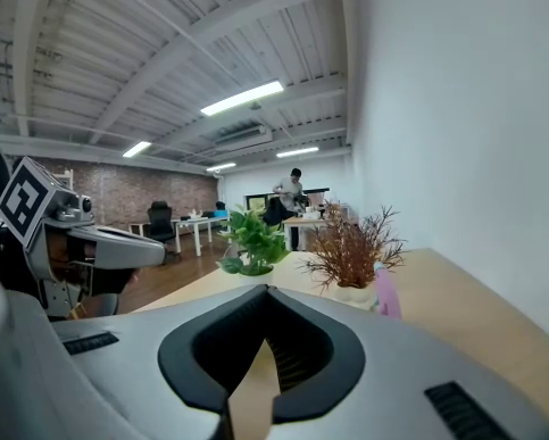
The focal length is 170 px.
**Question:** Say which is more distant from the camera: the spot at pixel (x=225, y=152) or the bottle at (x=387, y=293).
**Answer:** spot at pixel (x=225, y=152)

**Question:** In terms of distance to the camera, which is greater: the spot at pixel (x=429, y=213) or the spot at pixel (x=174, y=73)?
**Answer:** spot at pixel (x=174, y=73)

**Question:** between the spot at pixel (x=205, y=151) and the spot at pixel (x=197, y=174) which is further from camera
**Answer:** spot at pixel (x=197, y=174)

